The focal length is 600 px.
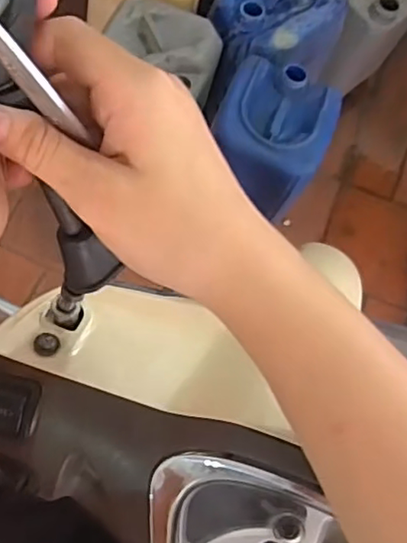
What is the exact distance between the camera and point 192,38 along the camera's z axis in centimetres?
136.7

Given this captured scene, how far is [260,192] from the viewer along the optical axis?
1.276 metres

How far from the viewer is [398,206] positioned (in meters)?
1.786

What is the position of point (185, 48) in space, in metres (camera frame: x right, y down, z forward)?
(-0.049, -0.483, 1.337)

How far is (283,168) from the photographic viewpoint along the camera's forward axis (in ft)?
4.098

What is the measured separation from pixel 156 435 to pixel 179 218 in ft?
0.421

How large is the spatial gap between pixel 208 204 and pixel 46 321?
0.464 feet

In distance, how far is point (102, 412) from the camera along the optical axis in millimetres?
293

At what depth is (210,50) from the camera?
4.550 feet

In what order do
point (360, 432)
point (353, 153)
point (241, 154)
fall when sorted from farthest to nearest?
point (353, 153) → point (241, 154) → point (360, 432)

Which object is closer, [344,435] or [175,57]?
[344,435]

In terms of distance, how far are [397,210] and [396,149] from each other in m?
0.206

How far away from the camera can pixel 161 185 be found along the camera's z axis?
0.663ft

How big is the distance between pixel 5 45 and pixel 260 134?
114.1 cm

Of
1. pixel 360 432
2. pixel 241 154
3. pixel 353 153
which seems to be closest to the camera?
pixel 360 432

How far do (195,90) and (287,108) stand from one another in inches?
7.94

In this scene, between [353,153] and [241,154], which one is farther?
[353,153]

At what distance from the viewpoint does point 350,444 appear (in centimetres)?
21.6

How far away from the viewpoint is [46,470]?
0.981 feet

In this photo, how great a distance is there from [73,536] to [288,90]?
1.163 meters

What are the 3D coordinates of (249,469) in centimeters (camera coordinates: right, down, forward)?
(1.9, 9.0, 27.7)

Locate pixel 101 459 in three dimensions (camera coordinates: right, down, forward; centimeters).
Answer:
(-5.2, 9.4, 29.1)
